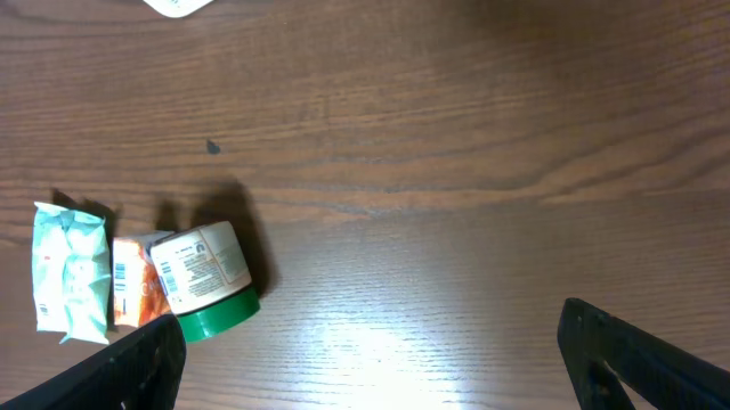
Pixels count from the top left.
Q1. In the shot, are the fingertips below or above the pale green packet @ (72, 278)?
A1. Below.

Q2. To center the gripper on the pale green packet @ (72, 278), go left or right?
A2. Left.

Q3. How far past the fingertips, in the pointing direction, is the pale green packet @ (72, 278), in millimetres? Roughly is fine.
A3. About 211mm.

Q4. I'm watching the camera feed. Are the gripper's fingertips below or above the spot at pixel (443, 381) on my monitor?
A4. Above.

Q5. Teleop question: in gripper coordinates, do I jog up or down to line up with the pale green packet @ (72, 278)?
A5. Down.

